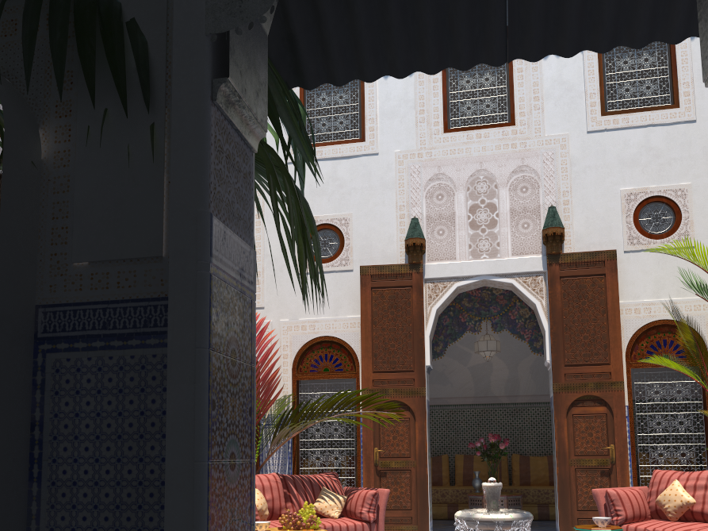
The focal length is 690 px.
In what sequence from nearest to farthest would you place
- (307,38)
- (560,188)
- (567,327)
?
(307,38) → (567,327) → (560,188)

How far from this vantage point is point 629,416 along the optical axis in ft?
18.9

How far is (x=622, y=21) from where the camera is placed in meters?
2.43

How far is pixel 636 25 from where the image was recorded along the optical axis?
2.41 metres

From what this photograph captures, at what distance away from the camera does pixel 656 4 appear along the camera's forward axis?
2378mm

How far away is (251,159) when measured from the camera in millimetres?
1799

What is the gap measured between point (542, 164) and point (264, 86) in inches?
199

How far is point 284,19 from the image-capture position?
8.23ft

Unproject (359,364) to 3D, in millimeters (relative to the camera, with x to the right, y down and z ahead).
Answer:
(52, 905, 6314)

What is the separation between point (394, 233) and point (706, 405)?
10.0ft

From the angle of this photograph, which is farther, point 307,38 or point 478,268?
point 478,268

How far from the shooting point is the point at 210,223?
1.48 m

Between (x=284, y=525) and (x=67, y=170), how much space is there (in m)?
3.03

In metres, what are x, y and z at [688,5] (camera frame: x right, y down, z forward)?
(1.05, -0.80, 2.35)

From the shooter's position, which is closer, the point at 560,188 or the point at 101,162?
the point at 101,162

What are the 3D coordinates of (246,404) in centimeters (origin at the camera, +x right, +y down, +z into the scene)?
(-25, 32, 159)

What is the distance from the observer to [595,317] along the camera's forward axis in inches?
235

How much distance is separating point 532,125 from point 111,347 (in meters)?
5.52

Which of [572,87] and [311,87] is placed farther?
[572,87]

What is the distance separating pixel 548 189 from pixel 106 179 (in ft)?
16.9

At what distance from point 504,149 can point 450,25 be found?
4241 millimetres

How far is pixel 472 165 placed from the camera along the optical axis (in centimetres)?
660

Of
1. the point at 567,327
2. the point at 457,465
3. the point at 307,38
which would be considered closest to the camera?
the point at 307,38
